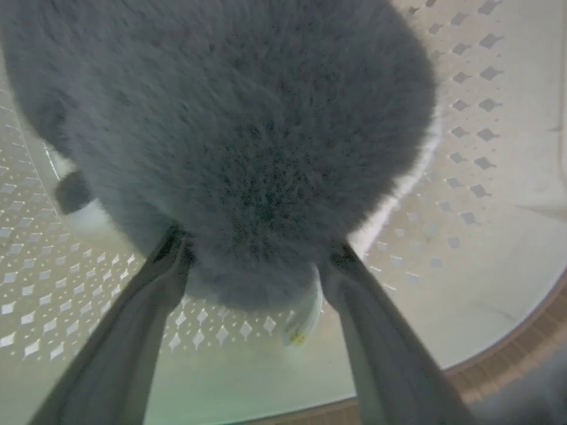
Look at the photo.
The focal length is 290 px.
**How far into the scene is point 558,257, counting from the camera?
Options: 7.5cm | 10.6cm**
10.6cm

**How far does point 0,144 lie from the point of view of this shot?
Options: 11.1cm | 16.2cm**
16.2cm

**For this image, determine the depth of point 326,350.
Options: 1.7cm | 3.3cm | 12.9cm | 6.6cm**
12.9cm

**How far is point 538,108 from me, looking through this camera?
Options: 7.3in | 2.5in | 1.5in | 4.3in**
4.3in

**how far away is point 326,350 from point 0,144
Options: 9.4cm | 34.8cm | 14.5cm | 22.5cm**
22.5cm

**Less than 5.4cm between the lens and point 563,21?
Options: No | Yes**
No

